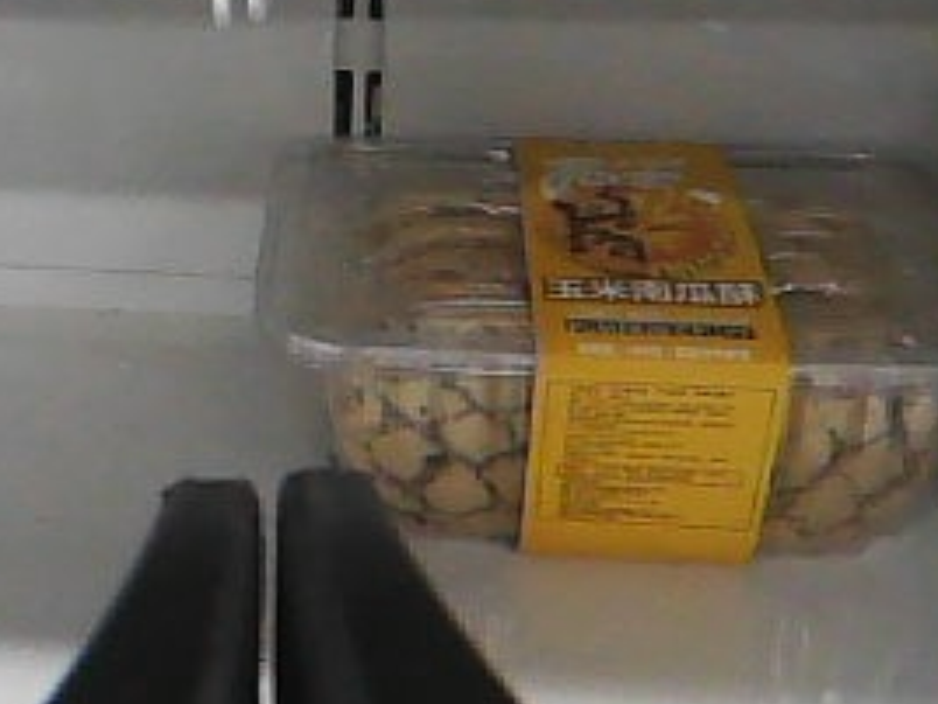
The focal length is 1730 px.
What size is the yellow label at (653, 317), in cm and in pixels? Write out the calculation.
Physical span ~ 15.0 cm
Endpoints: (650, 146), (658, 559)
Span in the image = sqrt((658 - 650)**2 + (559 - 146)**2) = 413 px
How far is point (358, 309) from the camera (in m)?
0.543
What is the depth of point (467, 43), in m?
0.651
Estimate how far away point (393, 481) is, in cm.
56.8
